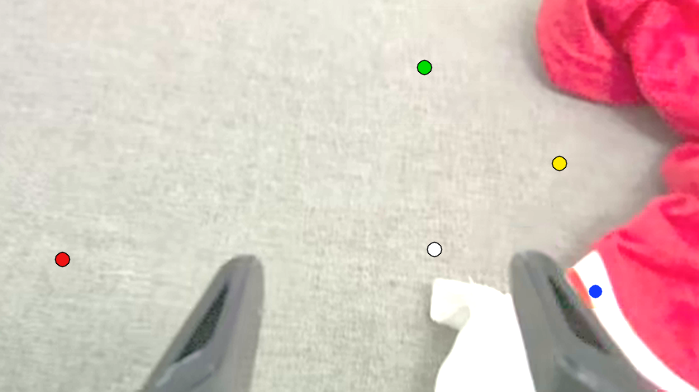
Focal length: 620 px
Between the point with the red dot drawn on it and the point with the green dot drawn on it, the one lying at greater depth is the point with the green dot drawn on it.
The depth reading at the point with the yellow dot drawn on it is 9.8 inches.
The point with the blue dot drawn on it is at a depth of 7.7 inches.
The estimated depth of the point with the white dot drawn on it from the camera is 8.4 inches.
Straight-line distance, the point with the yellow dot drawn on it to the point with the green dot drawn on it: 2.9 inches.
